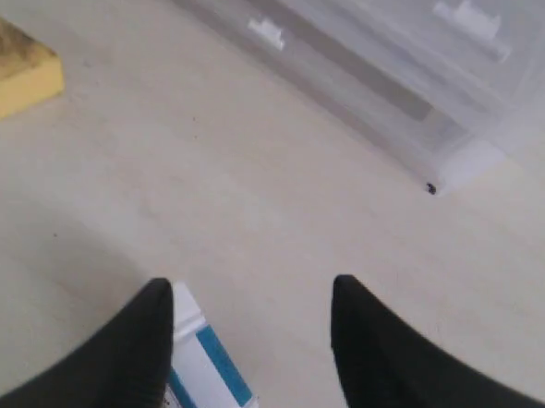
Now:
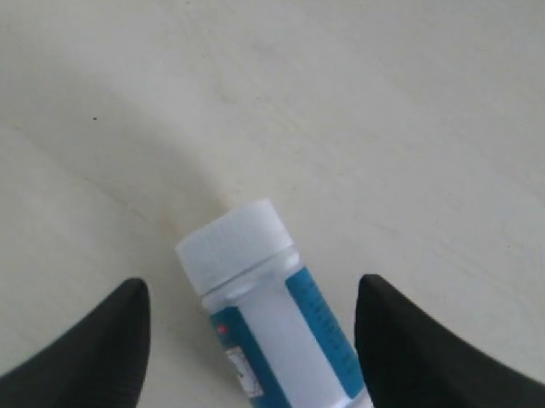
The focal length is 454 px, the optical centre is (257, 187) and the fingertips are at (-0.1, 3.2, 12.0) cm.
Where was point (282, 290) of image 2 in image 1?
[194, 340]
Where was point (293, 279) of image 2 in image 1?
[201, 333]
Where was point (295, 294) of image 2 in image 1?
[202, 342]
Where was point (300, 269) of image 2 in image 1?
[206, 326]
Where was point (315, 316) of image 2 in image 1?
[216, 356]
